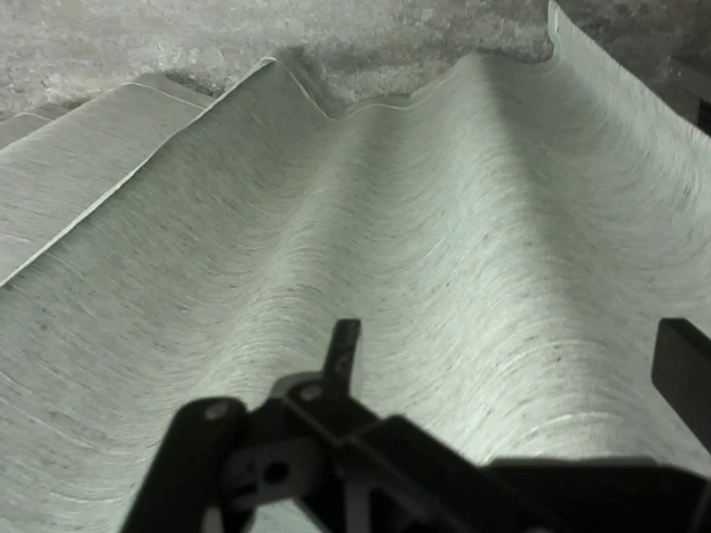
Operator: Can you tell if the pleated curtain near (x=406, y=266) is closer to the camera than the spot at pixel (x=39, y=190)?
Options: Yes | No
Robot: Yes
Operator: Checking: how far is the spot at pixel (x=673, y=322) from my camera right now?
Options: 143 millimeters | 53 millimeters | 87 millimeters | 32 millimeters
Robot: 143 millimeters
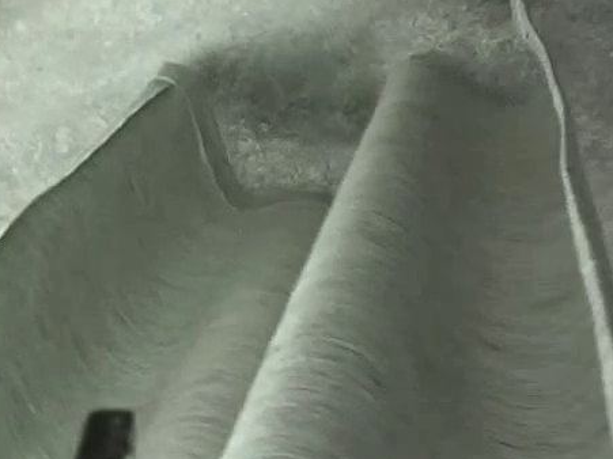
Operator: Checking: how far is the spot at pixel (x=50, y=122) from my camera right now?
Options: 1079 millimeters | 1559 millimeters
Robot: 1559 millimeters
